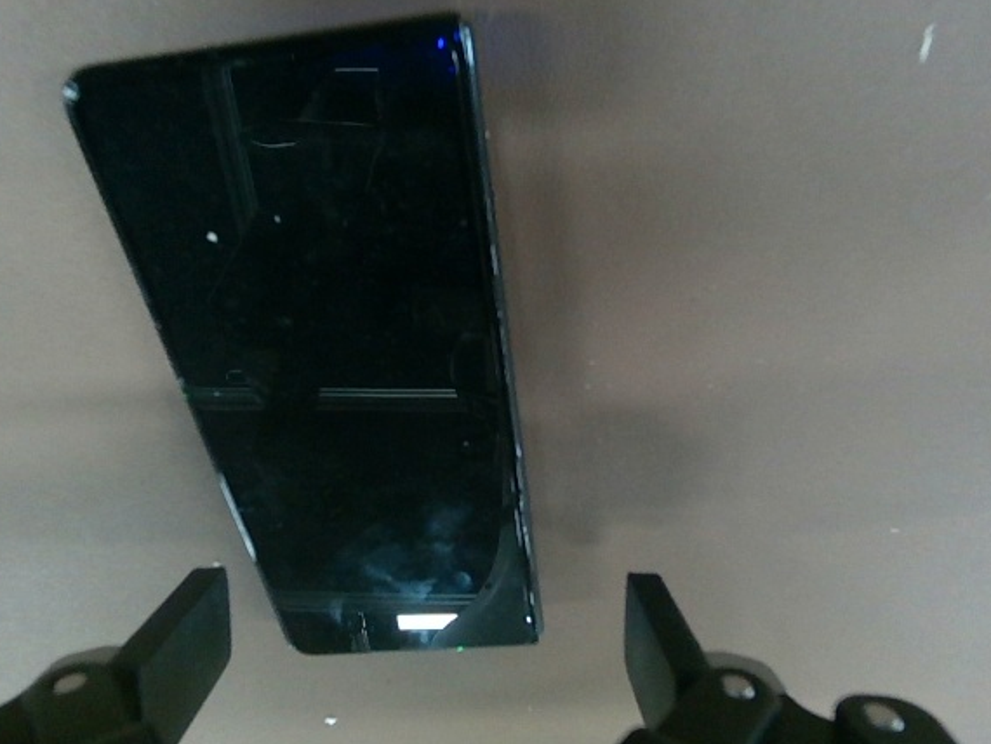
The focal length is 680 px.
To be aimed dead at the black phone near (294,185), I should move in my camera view up.
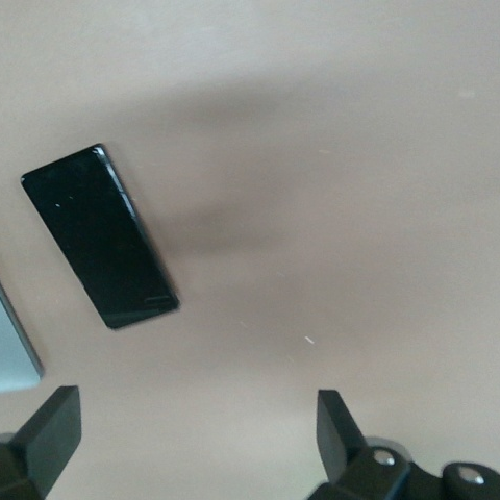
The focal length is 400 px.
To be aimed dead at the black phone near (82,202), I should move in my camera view up.
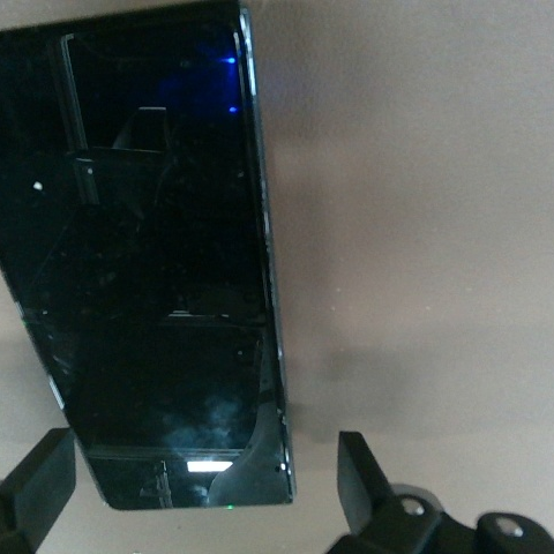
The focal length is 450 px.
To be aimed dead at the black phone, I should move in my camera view up.
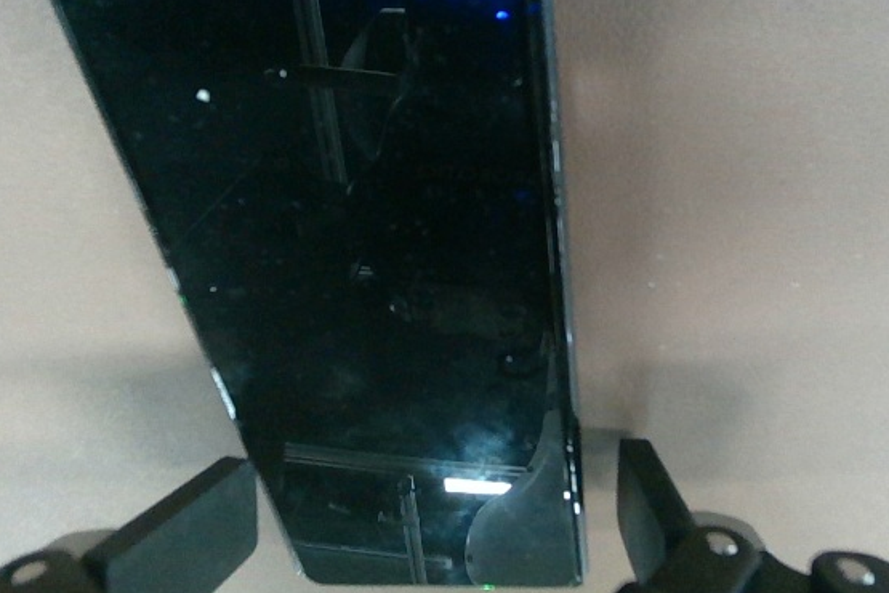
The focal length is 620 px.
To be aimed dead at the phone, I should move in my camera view up.
